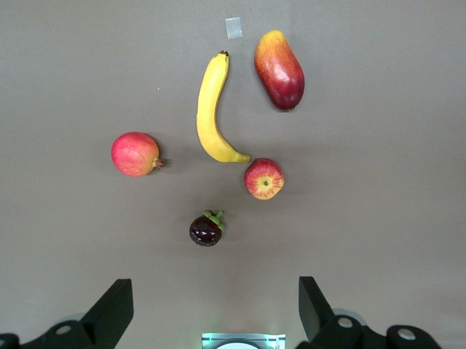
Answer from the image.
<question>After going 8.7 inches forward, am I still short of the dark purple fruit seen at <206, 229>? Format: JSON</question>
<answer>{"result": true}</answer>
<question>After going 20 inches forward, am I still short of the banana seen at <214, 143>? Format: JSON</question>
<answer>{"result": false}</answer>
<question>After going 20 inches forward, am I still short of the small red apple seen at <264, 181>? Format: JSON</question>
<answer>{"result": false}</answer>
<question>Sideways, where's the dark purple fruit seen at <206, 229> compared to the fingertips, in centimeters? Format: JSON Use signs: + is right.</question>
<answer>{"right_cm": -4.3}</answer>
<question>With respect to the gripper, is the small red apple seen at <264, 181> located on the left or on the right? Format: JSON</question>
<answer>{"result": "right"}</answer>
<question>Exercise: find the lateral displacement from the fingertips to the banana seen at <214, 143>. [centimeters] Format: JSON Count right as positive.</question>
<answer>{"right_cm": -2.6}</answer>
